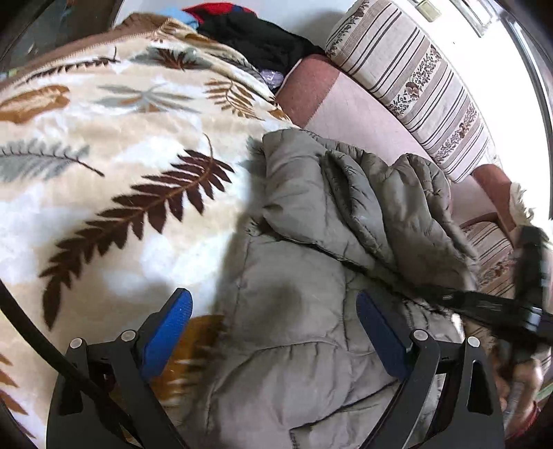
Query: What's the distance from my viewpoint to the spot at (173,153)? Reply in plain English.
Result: Seen from the camera, the spot at (173,153) lies at a depth of 7.0 inches.
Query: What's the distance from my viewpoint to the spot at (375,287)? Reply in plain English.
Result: Seen from the camera, the spot at (375,287) lies at a depth of 8.4 inches.
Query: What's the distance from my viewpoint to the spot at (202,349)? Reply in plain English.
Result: Seen from the camera, the spot at (202,349) lies at a depth of 4.8 inches.
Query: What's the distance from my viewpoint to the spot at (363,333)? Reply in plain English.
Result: Seen from the camera, the spot at (363,333) lies at a depth of 6.5 inches.
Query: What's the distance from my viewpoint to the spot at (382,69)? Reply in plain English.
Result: Seen from the camera, the spot at (382,69) lies at a depth of 15.8 inches.
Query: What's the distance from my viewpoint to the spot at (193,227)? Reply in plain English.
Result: Seen from the camera, the spot at (193,227) lies at a depth of 6.6 inches.
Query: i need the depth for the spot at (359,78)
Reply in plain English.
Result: Seen from the camera, the spot at (359,78) lies at a depth of 17.3 inches.
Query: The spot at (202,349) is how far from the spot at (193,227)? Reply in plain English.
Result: Taking depth into account, the spot at (193,227) and the spot at (202,349) are 3.8 inches apart.
